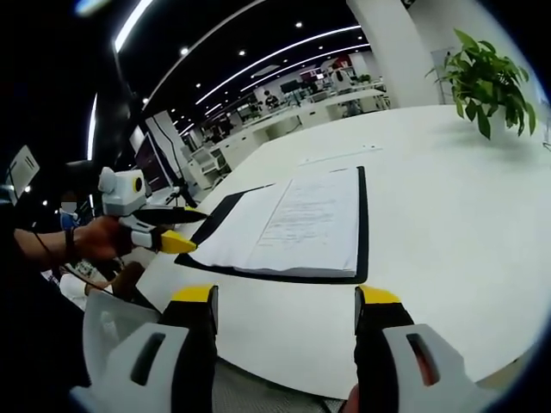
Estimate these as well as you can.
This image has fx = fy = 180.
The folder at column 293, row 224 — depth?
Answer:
approx. 34.8 cm
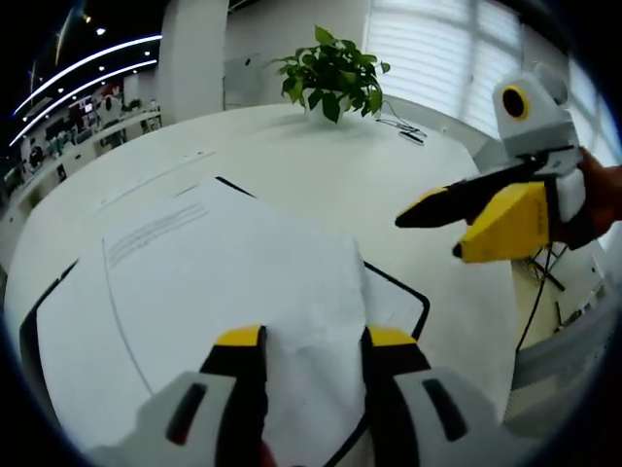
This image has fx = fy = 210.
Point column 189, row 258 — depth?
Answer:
approx. 15.6 cm
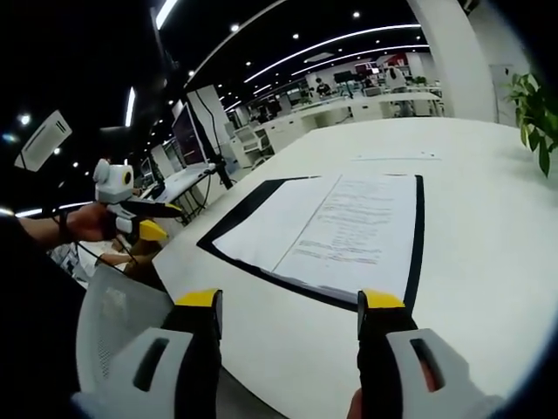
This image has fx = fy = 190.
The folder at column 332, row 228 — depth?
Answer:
approx. 29.8 cm
